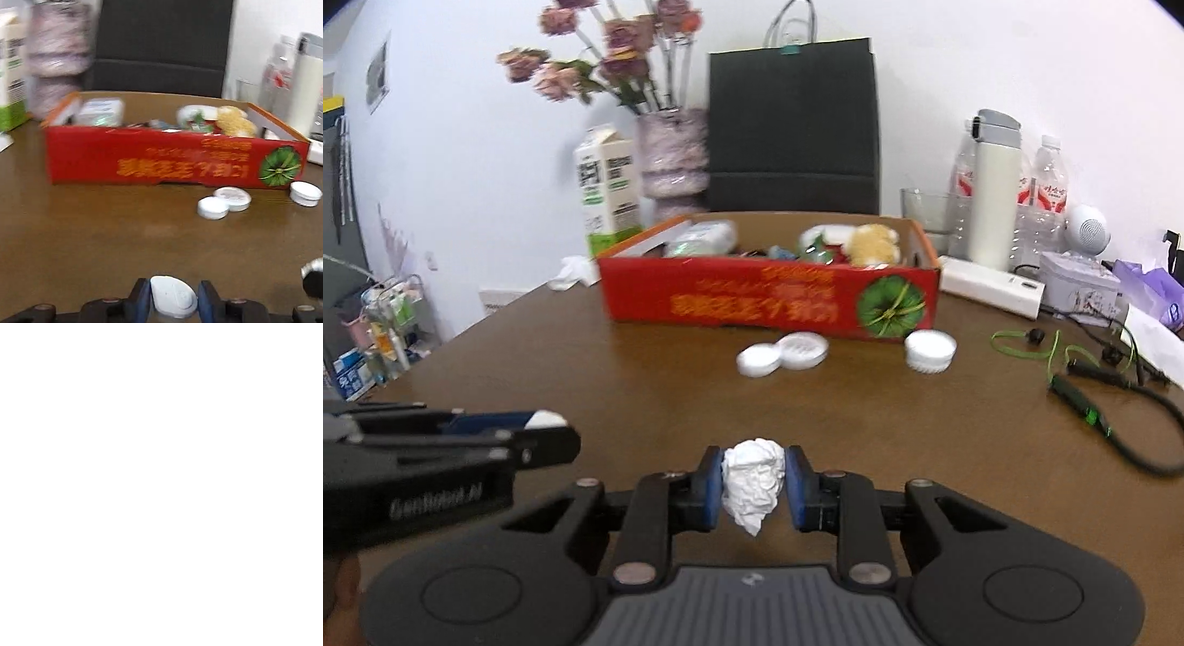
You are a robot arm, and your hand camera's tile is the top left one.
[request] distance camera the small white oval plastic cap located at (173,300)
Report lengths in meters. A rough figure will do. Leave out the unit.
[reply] 0.13
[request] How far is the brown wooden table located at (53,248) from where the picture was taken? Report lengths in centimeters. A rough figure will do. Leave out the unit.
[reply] 25
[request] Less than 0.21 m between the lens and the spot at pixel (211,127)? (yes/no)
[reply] No.
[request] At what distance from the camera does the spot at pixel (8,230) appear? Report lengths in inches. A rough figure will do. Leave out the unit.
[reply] 10
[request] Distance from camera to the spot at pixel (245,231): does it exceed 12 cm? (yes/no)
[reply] Yes.
